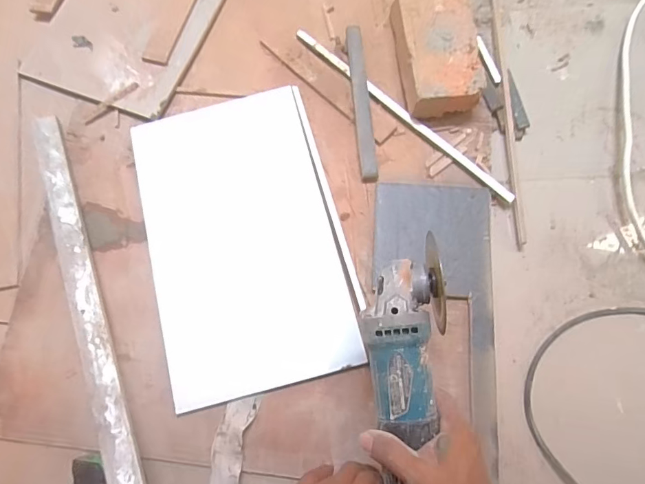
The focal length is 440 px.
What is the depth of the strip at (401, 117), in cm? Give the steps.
Edges: (296, 32), (513, 200)
Actual span ≈ 39.1 cm
Span in pixels = √((513 - 296)² + (200 - 32)²) = 274 px
Distance = focal length · actual span / span in pixels = 440 · 39.1 / 274 = 62.8 cm
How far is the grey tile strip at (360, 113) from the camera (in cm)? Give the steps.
Edges: (353, 25), (370, 182)
Actual span ≈ 22.5 cm
Span in pixels = √((370 - 353)² + (182 - 25)²) = 158 px
Distance = focal length · actual span / span in pixels = 440 · 22.5 / 158 = 62.7 cm
